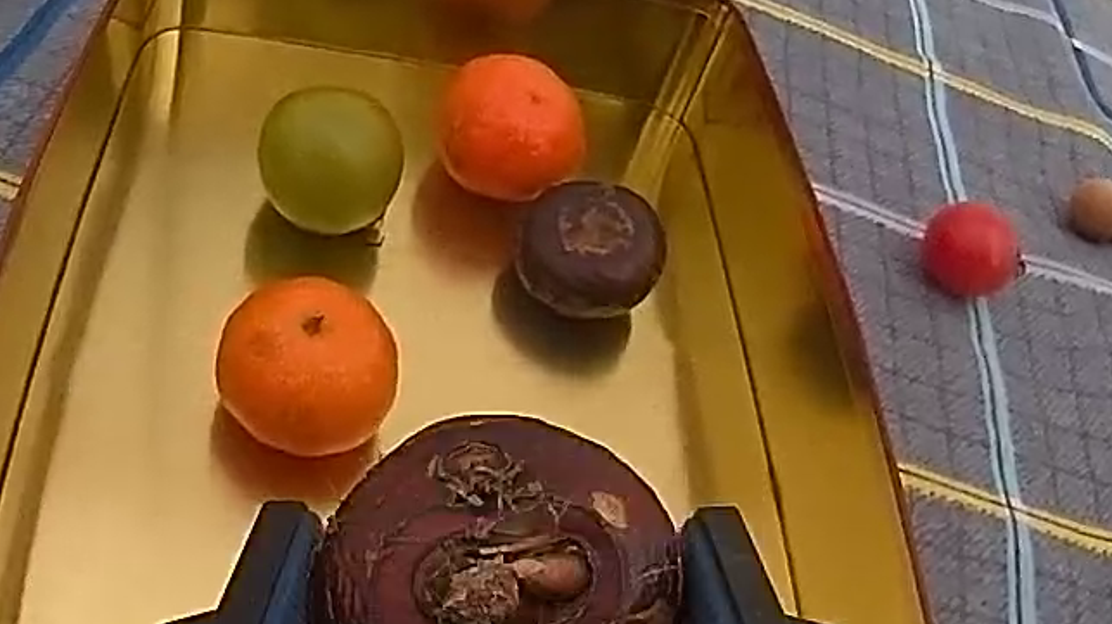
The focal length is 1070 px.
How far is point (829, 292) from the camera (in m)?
0.239
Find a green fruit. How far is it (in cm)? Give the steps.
Location: (332, 149)
Edge pixels: (331, 87), (331, 234)
Apparent span = 234 - 87 = 147 px
Physical span: about 3.6 cm
Depth = focal length * physical span / apparent span = 1070 * 3.6 / 147 = 26.2 cm
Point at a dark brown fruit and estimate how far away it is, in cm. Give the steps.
Location: (495, 585)
Edge pixels: (312, 604), (678, 604)
Apparent span = 678 - 312 = 366 px
Physical span: about 3.9 cm
Depth = focal length * physical span / apparent span = 1070 * 3.9 / 366 = 11.4 cm
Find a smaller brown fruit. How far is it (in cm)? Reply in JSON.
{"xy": [1100, 203], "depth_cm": 36.4}
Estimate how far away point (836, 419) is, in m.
0.226
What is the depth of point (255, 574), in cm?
10.4
